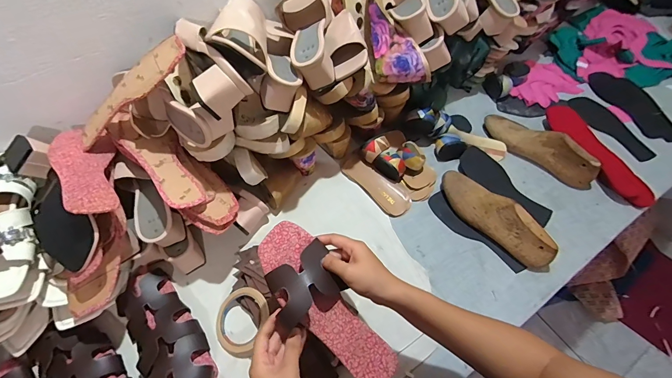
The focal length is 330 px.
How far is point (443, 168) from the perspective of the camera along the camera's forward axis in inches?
28.71

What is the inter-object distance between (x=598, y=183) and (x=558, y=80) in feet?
1.031

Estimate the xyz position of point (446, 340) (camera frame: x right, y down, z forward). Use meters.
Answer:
(0.134, 0.184, 0.406)

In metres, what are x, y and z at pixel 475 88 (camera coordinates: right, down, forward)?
(0.354, -0.256, 0.851)

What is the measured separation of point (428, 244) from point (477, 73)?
0.499 metres

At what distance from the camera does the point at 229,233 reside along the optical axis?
67.8 cm

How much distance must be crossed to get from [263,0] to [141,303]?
0.577 metres

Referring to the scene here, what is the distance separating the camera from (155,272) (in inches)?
24.07

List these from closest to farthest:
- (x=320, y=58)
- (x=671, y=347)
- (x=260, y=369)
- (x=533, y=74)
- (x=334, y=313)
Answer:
(x=260, y=369) < (x=334, y=313) < (x=320, y=58) < (x=533, y=74) < (x=671, y=347)

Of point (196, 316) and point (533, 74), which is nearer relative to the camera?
point (196, 316)

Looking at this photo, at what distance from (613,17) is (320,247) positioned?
1.158m

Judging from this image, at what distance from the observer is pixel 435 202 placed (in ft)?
2.237

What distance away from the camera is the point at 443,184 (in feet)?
2.269

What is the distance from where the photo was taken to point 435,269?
2.003 feet

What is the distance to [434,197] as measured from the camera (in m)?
0.685

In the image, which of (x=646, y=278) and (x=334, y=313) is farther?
(x=646, y=278)

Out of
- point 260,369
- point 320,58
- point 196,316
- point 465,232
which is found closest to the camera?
point 260,369

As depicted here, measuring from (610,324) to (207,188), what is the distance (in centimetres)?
155.2

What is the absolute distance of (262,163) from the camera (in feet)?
2.138

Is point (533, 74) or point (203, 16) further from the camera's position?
point (533, 74)

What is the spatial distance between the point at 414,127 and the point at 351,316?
0.485 m

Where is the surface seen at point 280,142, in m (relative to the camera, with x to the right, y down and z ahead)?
(-0.094, -0.079, 0.569)

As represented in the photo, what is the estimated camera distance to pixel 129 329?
1.818 ft
